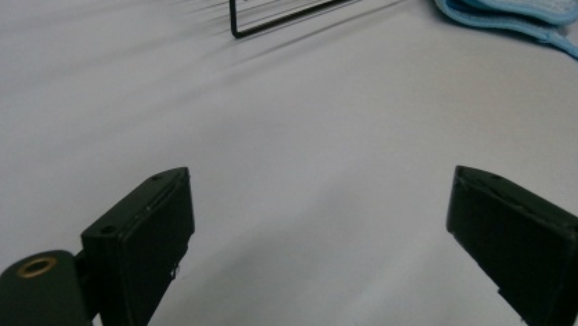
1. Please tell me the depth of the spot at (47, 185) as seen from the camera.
About 14.4cm
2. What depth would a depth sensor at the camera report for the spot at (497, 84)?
About 23.0cm
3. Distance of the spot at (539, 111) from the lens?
About 21.6cm
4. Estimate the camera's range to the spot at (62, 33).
About 21.2cm
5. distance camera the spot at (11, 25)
About 21.1cm
